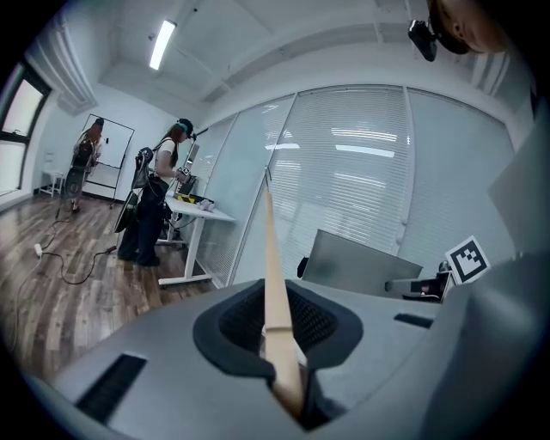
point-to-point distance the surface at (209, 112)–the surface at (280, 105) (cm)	300
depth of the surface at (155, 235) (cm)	106
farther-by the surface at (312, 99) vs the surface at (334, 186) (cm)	23
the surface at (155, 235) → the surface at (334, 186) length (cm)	170
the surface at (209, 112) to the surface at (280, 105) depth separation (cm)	158
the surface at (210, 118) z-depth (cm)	260
